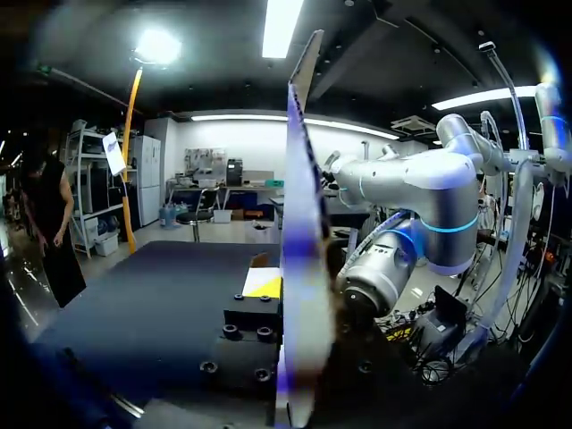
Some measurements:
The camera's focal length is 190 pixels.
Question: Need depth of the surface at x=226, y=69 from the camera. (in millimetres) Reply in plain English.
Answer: Seen from the camera, the surface at x=226, y=69 lies at a depth of 2893 millimetres.

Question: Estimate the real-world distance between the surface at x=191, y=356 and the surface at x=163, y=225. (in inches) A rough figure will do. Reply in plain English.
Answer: The distance of the surface at x=191, y=356 from the surface at x=163, y=225 is about 156 inches.

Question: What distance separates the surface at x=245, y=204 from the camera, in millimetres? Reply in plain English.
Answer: The camera sees the surface at x=245, y=204 at a depth of 4471 millimetres.

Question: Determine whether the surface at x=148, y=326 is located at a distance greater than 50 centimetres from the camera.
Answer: no

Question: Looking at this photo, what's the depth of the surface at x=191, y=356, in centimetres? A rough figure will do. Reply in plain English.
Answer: The camera sees the surface at x=191, y=356 at a depth of 19 centimetres.

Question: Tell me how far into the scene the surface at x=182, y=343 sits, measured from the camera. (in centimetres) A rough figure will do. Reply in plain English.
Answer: The distance between the lens and the surface at x=182, y=343 is 21 centimetres.

